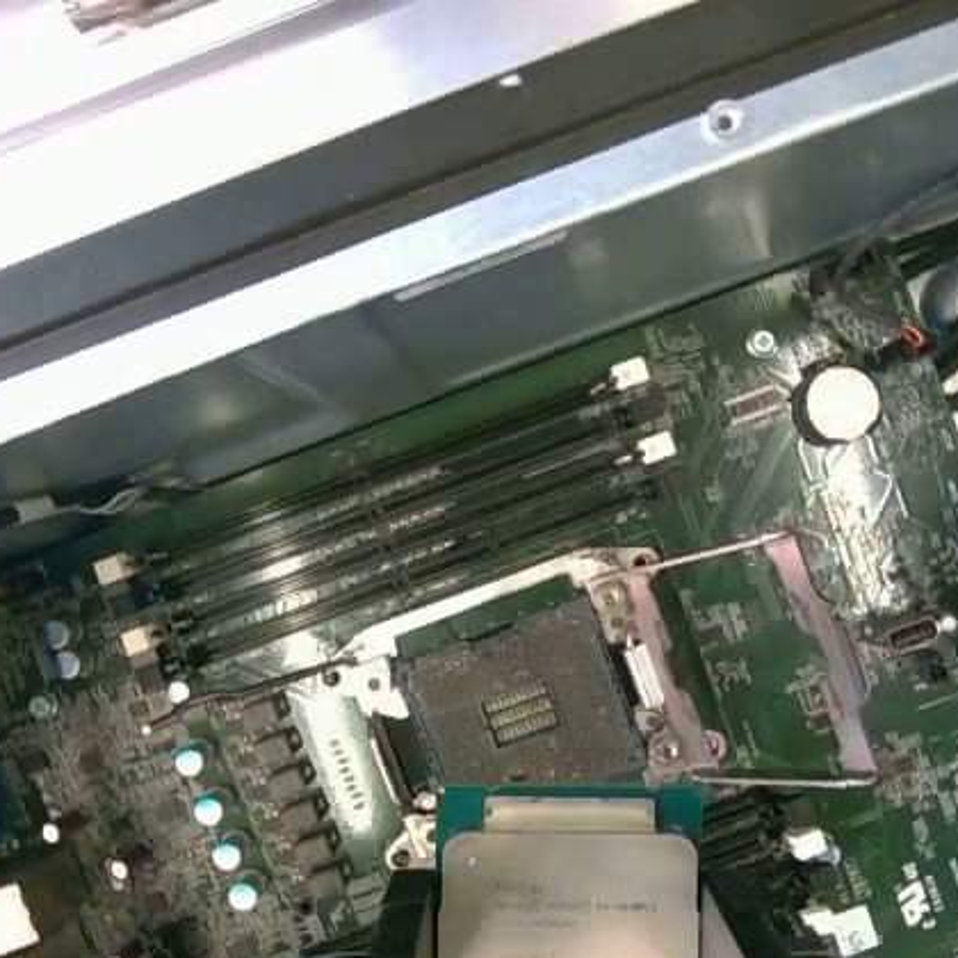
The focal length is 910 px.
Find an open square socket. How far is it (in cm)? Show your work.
Location: (512, 715)
Edges: (340, 675), (855, 658)
Size in the image = √((855 − 340)² + (675 − 658)²) = 515 px
True size ≈ 14.7 cm
Distance = focal length × true size ÷ size in the image = 910 × 14.7 ÷ 515 = 26.0 cm
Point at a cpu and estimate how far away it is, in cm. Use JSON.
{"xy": [564, 940], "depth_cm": 15.0}
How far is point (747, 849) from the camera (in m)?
0.257
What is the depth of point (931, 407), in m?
0.255
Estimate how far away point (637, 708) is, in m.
0.257
